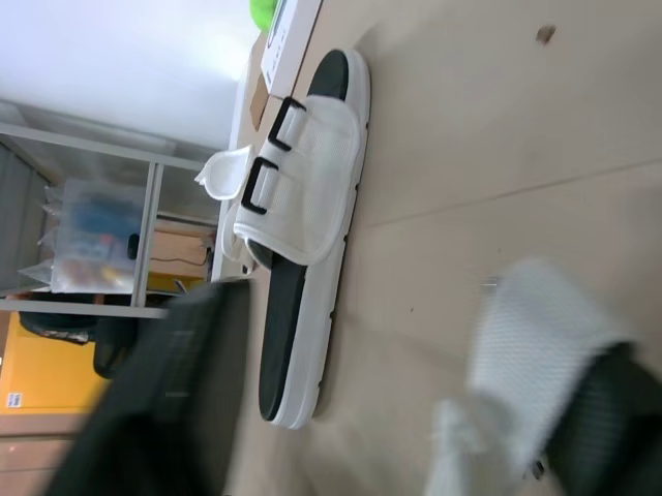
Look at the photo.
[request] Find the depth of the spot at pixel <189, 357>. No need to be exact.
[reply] 0.06 m
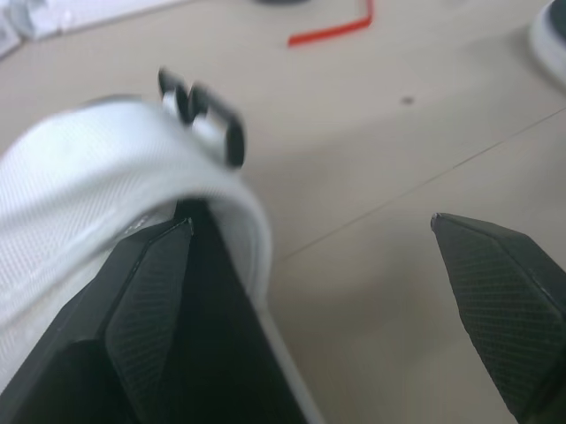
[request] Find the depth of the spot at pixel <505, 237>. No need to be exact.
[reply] 0.07 m
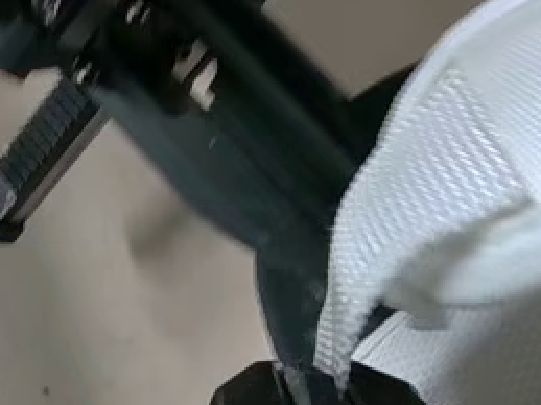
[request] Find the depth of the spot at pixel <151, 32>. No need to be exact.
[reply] 0.14 m
